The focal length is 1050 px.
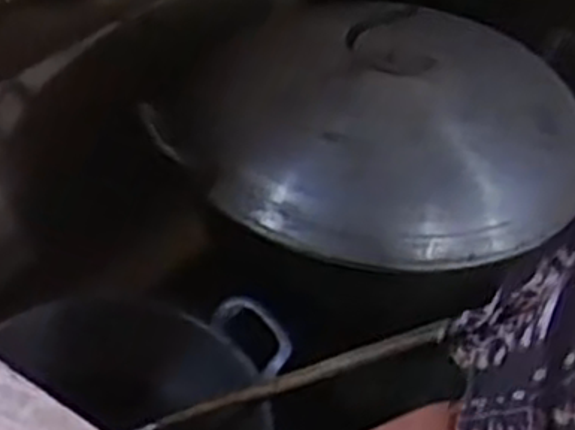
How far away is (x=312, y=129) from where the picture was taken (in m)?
1.023

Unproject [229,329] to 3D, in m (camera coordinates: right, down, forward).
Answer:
(-0.058, 0.114, 1.048)

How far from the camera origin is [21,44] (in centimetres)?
131.3

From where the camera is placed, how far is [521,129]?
3.561ft

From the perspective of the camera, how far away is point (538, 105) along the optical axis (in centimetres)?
111.7

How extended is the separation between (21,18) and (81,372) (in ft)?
1.559

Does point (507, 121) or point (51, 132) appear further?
point (51, 132)

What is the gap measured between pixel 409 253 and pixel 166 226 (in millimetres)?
450

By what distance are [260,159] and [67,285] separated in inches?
16.76

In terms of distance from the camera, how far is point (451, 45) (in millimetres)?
1129

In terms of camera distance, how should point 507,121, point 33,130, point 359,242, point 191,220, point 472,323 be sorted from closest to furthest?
point 472,323, point 359,242, point 507,121, point 33,130, point 191,220

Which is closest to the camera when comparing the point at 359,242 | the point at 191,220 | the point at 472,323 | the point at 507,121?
the point at 472,323

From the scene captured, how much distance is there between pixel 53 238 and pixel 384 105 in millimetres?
474

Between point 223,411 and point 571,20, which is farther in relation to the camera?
point 571,20

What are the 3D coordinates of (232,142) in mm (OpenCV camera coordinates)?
(-54, -70, 1020)

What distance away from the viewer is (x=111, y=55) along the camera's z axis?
1182mm

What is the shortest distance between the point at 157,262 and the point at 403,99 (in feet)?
1.468

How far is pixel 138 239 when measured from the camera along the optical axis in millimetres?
1339

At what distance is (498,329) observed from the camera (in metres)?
0.428

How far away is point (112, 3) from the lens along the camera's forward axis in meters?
1.343

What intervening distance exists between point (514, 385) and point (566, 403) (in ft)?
0.137

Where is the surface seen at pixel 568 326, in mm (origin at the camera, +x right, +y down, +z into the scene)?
(95, 38, 355)
